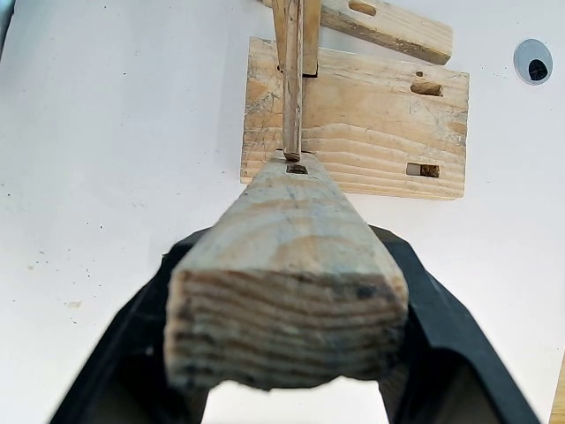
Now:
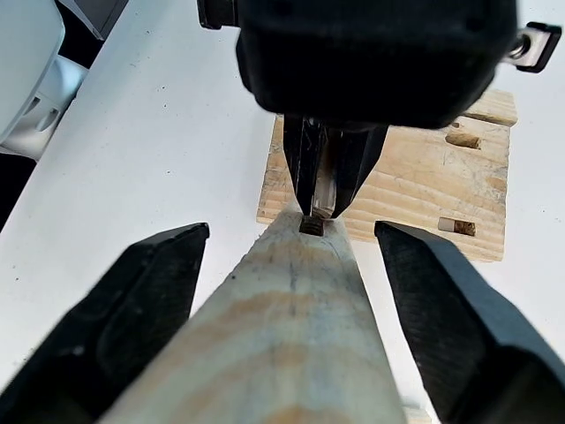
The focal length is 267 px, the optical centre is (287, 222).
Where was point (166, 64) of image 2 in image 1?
out of view
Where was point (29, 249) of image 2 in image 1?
[12, 166]
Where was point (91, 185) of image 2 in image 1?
[53, 94]
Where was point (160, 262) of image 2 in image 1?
on the gripper
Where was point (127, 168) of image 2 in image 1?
[83, 70]
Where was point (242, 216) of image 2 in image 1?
[208, 100]
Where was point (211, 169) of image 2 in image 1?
[166, 57]
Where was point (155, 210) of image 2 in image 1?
[122, 107]
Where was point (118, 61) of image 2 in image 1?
out of view
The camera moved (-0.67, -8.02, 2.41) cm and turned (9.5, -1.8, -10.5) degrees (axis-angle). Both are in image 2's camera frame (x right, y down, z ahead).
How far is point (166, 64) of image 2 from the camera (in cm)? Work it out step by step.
In image 1: out of view, so can't triangulate
Estimated depth ≈ 27.4 cm
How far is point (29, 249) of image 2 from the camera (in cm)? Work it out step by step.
In image 1: (12, 166)
Lens distortion: small
With the camera's turn undone = (12, 166) rotated by (-9.5, 1.8, 10.5) degrees = (47, 167)
Shift in y = 167 - 249 = -82 px
Pixels from centre = 167 - 222 = -55 px
Depth = (focal length * move down - pixels from centre * move ahead) / shift = (267 * (-8.02) - (-55) * 2.41) / (-82) = (-2141.34 - (-132.55)) / (-82) = -2008.79 / (-82) = 24.5 cm
